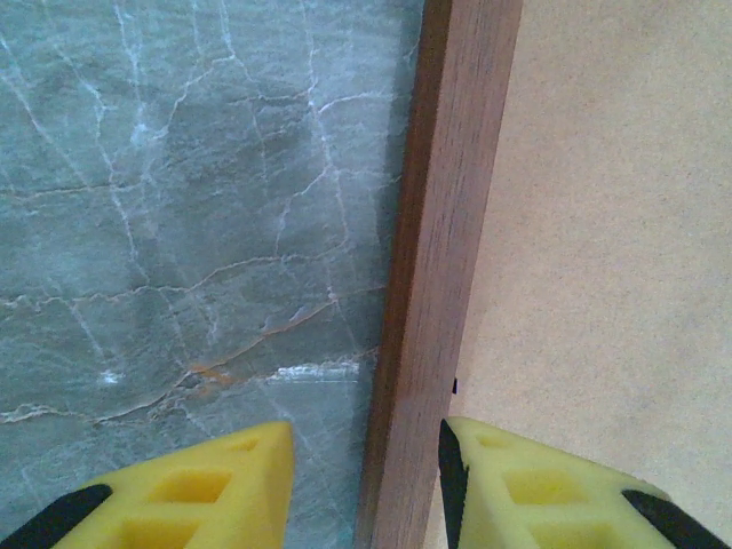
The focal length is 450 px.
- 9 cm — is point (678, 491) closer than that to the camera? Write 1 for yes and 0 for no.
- 0
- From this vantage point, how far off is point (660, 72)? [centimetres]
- Roughly 11.3 cm.
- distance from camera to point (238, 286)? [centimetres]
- Roughly 10.5 cm from the viewpoint.
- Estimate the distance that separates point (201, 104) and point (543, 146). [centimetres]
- Around 8.1 cm.
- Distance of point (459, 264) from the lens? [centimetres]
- 10.0 cm, roughly.
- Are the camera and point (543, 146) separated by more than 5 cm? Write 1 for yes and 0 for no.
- 1
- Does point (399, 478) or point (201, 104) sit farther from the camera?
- Point (399, 478), it's more distant.
